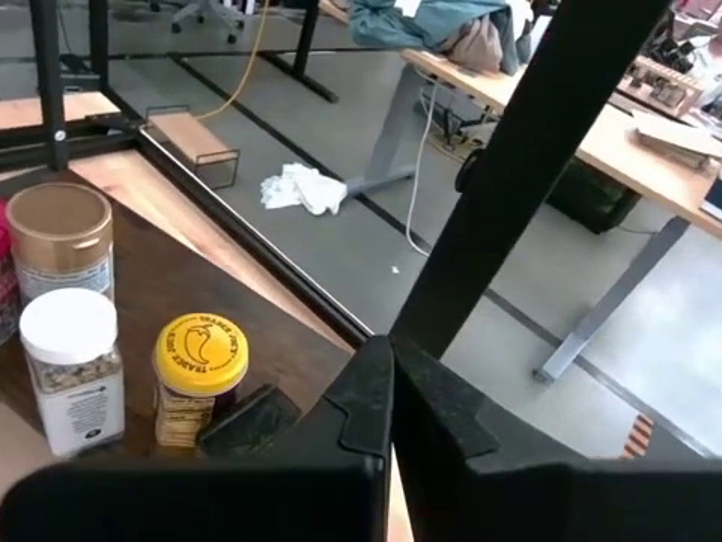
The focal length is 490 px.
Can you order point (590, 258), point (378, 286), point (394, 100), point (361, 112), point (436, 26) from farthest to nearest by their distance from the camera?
point (361, 112)
point (590, 258)
point (394, 100)
point (378, 286)
point (436, 26)

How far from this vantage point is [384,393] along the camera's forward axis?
76 mm

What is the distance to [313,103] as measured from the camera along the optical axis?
10.343 feet

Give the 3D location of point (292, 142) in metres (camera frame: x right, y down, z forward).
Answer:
(-0.378, -0.707, 2.669)

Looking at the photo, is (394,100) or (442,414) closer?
(442,414)

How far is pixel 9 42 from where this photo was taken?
253.1cm

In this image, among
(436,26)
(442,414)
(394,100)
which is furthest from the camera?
(394,100)

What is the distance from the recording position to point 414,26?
1712 millimetres

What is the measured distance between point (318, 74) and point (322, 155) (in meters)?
1.188

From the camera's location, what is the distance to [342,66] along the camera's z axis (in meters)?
3.802

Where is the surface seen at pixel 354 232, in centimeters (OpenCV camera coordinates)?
(-3.2, -17.3, 221.5)

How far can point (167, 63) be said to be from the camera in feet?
9.641

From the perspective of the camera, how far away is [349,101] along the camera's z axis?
10.992 ft

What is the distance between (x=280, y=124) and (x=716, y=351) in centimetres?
254.9

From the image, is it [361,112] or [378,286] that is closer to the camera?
[378,286]

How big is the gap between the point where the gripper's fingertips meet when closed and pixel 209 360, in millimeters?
208

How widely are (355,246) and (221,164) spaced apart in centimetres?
68.8

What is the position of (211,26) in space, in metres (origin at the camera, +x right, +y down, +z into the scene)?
(-1.125, -1.834, 3.603)

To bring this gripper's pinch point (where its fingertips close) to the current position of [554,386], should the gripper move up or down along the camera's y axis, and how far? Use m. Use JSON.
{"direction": "down", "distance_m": 0.419}

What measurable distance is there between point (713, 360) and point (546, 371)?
110.1cm

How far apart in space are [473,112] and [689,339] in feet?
6.655

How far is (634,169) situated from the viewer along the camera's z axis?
1.502 m

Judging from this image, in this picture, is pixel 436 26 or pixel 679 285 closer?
pixel 436 26

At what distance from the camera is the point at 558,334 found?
212.1 centimetres

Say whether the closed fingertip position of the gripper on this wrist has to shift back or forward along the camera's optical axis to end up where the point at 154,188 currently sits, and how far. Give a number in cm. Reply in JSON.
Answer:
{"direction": "forward", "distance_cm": 59.6}

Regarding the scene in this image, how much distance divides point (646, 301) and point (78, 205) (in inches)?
109.83

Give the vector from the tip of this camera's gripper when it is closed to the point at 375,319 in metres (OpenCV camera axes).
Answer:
(0.046, 0.166, 1.732)
